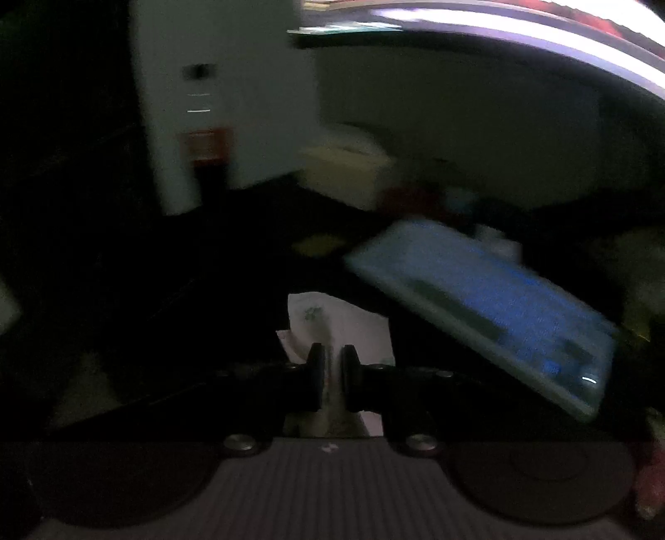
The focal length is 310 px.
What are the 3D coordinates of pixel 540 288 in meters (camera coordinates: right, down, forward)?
(0.235, 0.015, 0.286)

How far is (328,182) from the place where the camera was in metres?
0.493

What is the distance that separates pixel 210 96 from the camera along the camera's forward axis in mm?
302

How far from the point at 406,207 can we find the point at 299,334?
338 mm

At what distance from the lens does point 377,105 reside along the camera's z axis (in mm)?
555

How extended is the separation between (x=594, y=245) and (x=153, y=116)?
1.289 metres

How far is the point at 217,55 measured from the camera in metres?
0.774

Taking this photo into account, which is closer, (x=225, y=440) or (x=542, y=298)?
(x=225, y=440)

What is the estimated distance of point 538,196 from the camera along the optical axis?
1.323 feet

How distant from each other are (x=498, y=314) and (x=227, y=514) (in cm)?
29.7

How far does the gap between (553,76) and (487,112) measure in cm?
13.6

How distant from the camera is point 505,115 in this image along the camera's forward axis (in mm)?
385

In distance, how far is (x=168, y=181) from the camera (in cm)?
106.5

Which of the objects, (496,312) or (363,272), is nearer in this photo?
(496,312)

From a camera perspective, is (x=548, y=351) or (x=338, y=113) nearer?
(x=548, y=351)

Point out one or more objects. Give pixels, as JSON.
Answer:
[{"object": "white tissue", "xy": [341, 324]}]

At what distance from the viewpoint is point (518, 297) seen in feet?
0.929

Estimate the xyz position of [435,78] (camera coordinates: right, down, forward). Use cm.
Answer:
(18.8, -34.0, 44.0)
